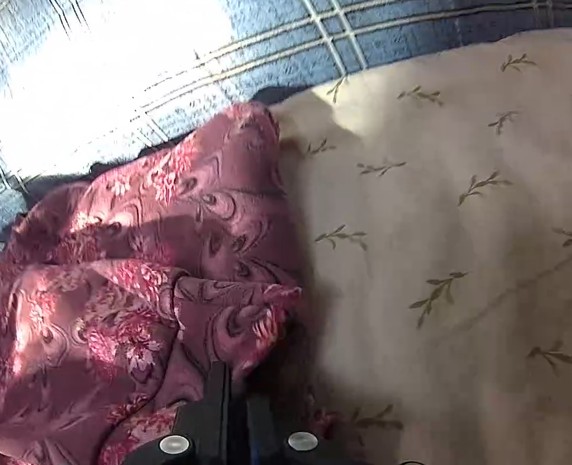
How far from the camera would you say the surface at (1, 58) is (m)? No need to be exact. Tell me briefly. Looks like 0.21 m.
The surface at (450, 342) — depth (m)? No need to be exact. Tell me briefly. The depth is 0.10 m.
I'd like the distance from the camera to the pink floral garment at (104, 298). Give it in m. No need to be exact. Tell me briefly. 0.17 m from the camera.
